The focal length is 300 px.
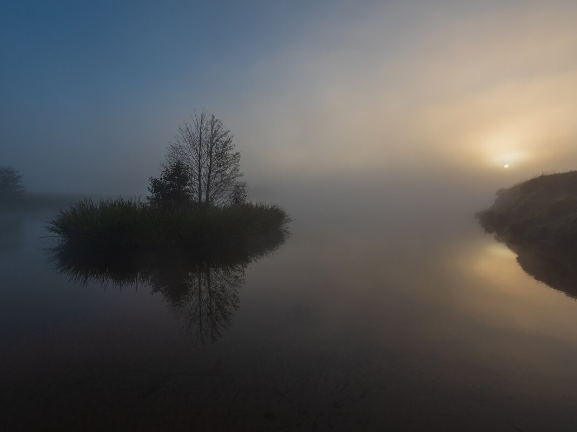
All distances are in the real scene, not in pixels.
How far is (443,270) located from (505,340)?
5011 millimetres

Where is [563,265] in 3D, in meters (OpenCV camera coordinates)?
(9.35, 1.69, 10.47)

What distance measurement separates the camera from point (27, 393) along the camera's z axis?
315cm

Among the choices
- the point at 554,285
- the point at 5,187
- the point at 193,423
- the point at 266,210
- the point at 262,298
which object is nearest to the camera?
the point at 193,423

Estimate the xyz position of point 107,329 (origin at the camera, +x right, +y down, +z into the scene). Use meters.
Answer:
(-2.89, 1.82, 4.82)

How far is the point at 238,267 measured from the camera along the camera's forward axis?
31.3 feet

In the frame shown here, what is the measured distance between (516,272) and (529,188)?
1962 cm

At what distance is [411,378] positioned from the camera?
3.66 meters

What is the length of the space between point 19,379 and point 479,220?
34.5 m

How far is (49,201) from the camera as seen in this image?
55276 millimetres

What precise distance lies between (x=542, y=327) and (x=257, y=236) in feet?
37.2

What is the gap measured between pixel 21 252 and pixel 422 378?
43.8 feet

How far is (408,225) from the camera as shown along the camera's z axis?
82.0ft

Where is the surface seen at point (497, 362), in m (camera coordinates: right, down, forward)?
(2.80, 1.97, 4.12)

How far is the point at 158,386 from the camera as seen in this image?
10.9 ft

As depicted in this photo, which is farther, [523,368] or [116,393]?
[523,368]

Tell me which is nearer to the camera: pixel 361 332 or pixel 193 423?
pixel 193 423

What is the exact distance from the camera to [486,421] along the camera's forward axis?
2.95 m

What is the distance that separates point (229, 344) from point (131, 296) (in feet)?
10.7

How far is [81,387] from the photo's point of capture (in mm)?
3268

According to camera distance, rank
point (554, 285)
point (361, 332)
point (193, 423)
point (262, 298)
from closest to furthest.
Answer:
point (193, 423) → point (361, 332) → point (262, 298) → point (554, 285)

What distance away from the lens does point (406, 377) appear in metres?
3.68

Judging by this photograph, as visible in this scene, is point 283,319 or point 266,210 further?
point 266,210
